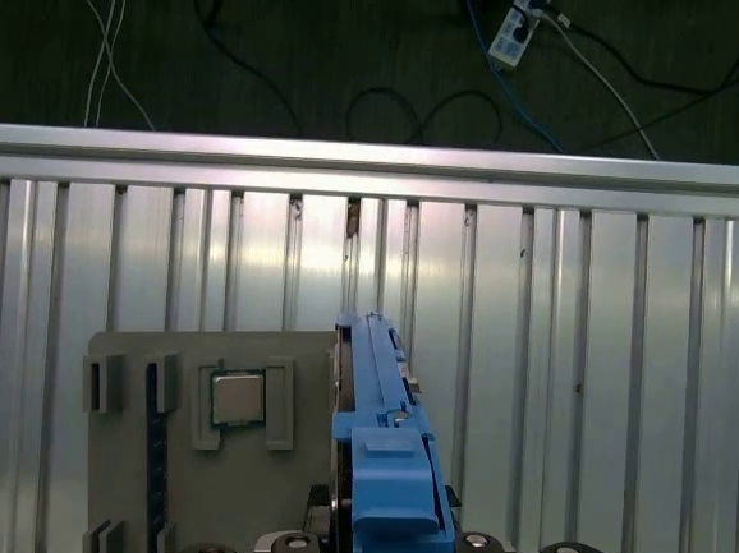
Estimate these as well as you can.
1. With a horizontal ruler's zero at the left edge of the photo, which has the larger reading, the small silver chip at (238, 402) or the power strip?
the power strip
2. A scan reads the image's pixels row by row starting from the bottom. Which does it reach first, the power strip or the small silver chip at (238, 402)?
the small silver chip
3. Viewed from the camera, which direction does the small silver chip at (238, 402) move if it trades places with the power strip: right or left?
right
4. Assuming the power strip and the small silver chip at (238, 402) were identical in real size, which would cover fewer pixels, the power strip or the small silver chip at (238, 402)?
the power strip
5. Starting a slow upward pan at the bottom of the picture, which would a viewer see before the other: the power strip or the small silver chip at (238, 402)?
the small silver chip
